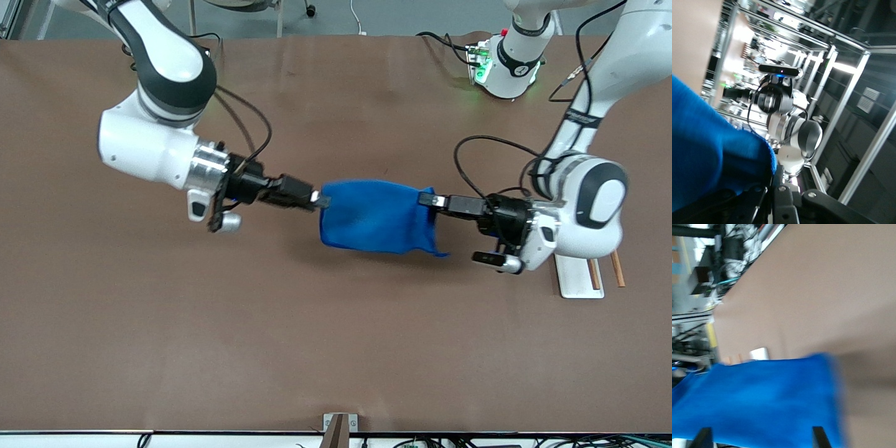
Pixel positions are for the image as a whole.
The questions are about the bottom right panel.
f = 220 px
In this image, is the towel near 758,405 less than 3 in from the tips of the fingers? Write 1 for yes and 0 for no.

0

